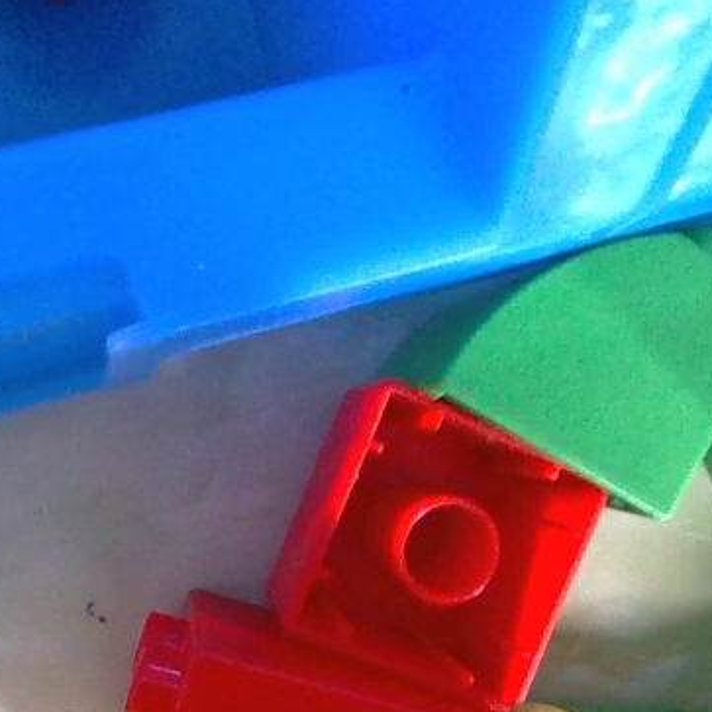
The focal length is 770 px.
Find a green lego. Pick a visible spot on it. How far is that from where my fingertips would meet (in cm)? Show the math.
Where the fingertips would meet: at (293, 705), depth ≈ 9.5 cm
Green lego: at (612, 361), depth ≈ 8.5 cm
Ahead = object depth − fingertip depth = 8.5 − 9.5 = -1.0 cm
Right of the fingertips ≈ 3.5 cm
Down from the fingertips ≈ -4.1 cm
Total distance = √(ahead² + right² + down²) = √((-1.0)² + 3.5² + (-4.1)²) = 5.5 cm
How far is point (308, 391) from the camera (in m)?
0.11
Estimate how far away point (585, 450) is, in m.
0.09
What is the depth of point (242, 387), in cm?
11.0
